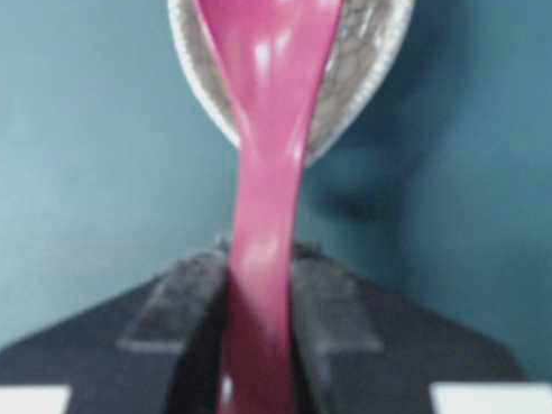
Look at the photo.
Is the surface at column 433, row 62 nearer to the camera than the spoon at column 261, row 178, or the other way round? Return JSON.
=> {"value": "spoon at column 261, row 178"}
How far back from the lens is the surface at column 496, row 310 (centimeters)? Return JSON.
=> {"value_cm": 18.1}
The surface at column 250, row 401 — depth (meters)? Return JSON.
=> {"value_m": 0.151}
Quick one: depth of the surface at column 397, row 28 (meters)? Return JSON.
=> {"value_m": 0.180}
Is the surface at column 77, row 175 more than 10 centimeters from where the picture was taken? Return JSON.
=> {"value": true}
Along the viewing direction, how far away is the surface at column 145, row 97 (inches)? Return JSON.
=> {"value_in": 8.5}
